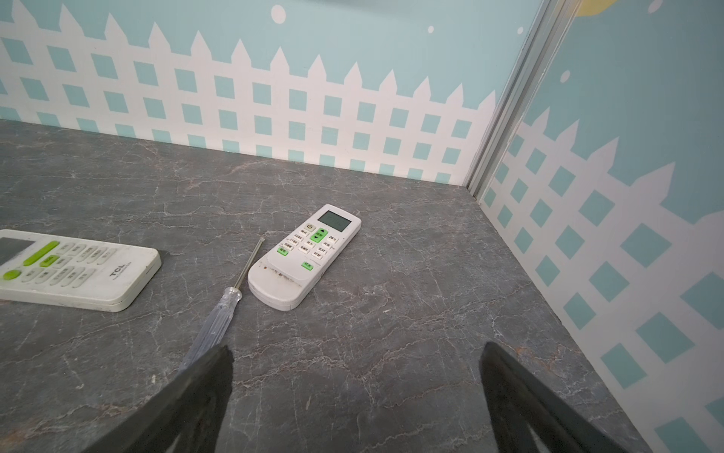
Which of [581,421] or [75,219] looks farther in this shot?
[75,219]

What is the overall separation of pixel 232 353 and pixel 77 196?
0.278 metres

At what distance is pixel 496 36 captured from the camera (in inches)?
15.50

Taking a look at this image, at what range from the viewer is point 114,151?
1.241ft

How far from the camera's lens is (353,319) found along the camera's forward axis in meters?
0.235

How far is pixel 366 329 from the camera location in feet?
0.751

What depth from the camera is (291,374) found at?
0.191 meters

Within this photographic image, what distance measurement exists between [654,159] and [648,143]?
0.017 m

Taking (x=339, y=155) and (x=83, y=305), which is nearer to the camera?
(x=83, y=305)

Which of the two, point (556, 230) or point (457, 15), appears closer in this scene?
point (556, 230)

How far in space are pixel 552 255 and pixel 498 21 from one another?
0.332m

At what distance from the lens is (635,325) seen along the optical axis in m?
0.250

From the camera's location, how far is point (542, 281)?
14.21 inches

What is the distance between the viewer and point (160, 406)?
0.221 ft

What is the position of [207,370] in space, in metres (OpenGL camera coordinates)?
(-0.048, -0.047, -0.083)

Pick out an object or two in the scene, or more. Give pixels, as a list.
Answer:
- clear-handled screwdriver [231,302]

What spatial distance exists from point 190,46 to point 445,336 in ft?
1.677

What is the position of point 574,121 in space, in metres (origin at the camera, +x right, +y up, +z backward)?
(0.290, 0.117, -0.336)
